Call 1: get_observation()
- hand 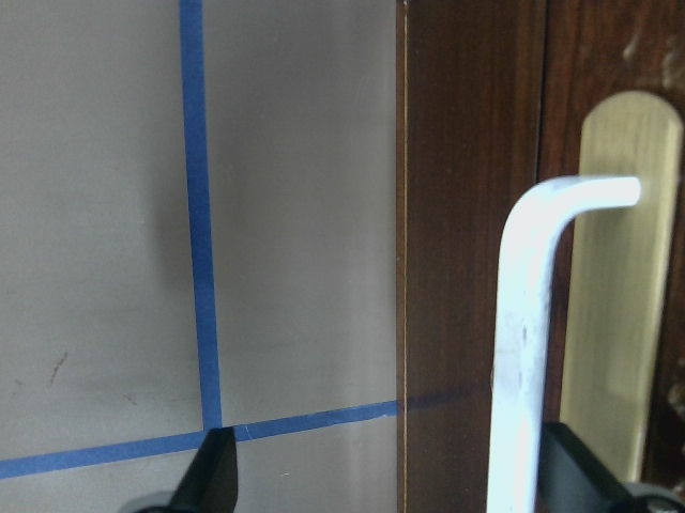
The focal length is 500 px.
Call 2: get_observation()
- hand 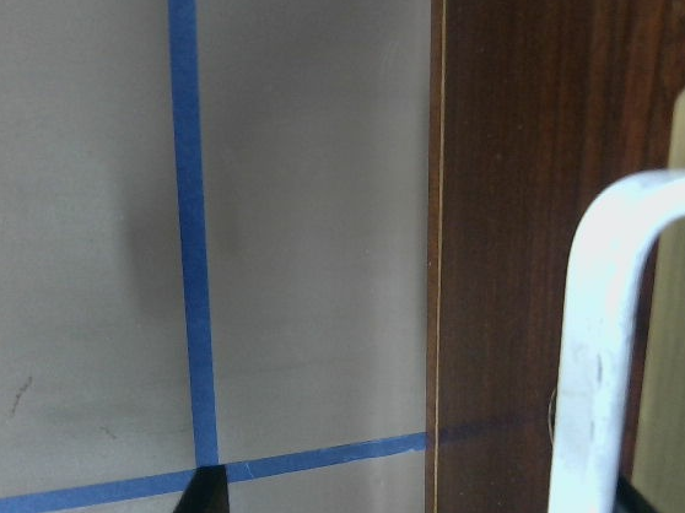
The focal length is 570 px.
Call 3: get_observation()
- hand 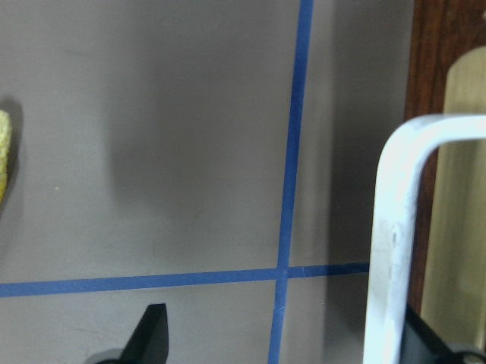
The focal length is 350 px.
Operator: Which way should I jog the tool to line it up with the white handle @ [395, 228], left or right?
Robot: right
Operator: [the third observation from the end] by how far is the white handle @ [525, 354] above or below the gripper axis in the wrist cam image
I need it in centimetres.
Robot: up: 4 cm
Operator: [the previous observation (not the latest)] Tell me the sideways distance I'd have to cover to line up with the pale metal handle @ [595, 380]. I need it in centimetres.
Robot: right: 4 cm
